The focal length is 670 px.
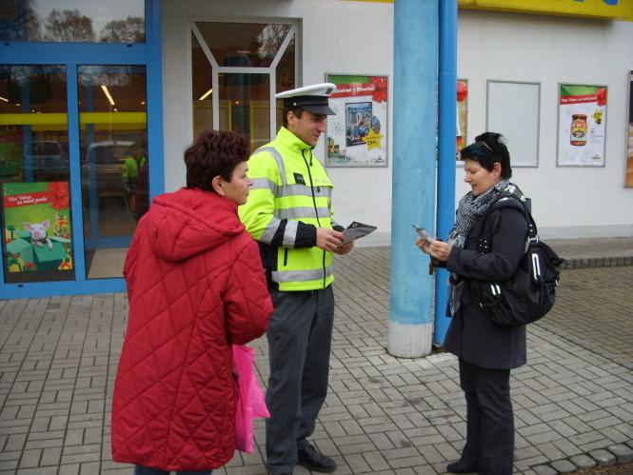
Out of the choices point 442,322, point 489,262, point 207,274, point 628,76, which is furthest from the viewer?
point 628,76

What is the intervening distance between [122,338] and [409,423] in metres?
2.90

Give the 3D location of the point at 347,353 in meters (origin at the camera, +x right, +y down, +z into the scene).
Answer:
(0.26, 0.98, 5.65)

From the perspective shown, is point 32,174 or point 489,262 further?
point 32,174

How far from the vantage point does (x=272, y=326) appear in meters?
3.40

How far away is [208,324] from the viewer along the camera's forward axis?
2412 millimetres

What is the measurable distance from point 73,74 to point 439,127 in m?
4.28

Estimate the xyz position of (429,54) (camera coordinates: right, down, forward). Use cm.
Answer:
(88, -142, 523)

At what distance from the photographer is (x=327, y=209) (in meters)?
3.60

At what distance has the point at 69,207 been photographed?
7619 millimetres

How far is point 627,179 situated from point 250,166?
10282 millimetres

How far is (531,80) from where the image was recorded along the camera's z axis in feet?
36.3

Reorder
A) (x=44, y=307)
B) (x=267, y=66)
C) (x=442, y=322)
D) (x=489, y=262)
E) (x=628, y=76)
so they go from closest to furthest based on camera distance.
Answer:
1. (x=489, y=262)
2. (x=442, y=322)
3. (x=44, y=307)
4. (x=267, y=66)
5. (x=628, y=76)

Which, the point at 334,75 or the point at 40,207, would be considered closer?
the point at 40,207

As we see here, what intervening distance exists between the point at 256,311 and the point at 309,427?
146 cm

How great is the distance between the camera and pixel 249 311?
244 centimetres

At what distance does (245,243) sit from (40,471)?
82.9 inches

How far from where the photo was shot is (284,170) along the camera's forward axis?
132 inches

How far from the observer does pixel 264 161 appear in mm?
3324

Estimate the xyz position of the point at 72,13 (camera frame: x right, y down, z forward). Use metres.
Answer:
(-2.76, -2.53, 7.60)

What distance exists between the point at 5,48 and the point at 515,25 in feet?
25.0

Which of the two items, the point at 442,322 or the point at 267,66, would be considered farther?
the point at 267,66

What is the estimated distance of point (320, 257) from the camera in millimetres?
3463
